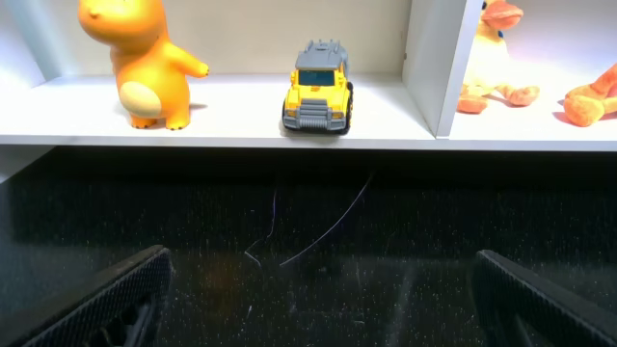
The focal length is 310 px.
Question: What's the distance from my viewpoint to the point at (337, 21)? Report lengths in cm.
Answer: The depth is 41.9 centimetres.

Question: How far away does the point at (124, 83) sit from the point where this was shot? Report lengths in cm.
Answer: Looks like 28.8 centimetres.

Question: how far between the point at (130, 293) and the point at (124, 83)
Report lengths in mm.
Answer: Approximately 268 millimetres.

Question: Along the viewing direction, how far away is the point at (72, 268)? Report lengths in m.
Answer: The camera is 0.293 metres from the point at (72, 268).

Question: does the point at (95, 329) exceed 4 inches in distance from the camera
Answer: Nope.

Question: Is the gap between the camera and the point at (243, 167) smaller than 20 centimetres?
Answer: Nope.

